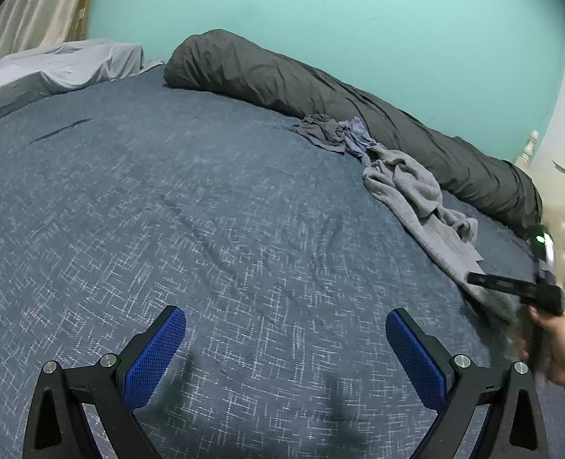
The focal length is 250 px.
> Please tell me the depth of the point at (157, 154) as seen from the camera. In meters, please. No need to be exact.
About 0.33m.
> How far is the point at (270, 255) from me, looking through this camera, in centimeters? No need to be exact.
Close to 25cm.
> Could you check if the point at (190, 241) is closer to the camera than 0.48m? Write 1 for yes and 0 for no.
1
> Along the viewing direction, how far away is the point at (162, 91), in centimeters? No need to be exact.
Looks like 62cm.
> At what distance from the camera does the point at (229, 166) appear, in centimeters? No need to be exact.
I'd estimate 37cm.
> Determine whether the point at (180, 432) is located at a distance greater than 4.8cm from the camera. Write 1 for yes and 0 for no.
1
